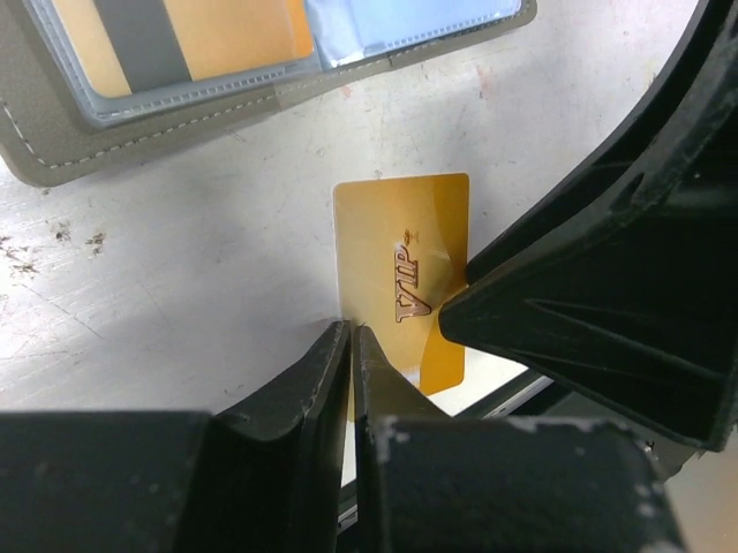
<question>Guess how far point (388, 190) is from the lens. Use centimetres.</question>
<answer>about 14.7 cm</answer>
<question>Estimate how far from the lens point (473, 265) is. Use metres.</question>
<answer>about 0.167 m</answer>
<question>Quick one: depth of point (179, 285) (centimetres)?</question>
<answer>about 12.2 cm</answer>
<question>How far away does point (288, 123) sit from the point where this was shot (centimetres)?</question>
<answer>about 12.6 cm</answer>
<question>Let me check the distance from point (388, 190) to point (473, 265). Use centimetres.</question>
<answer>about 4.5 cm</answer>
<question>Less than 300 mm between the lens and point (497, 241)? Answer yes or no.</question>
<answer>yes</answer>
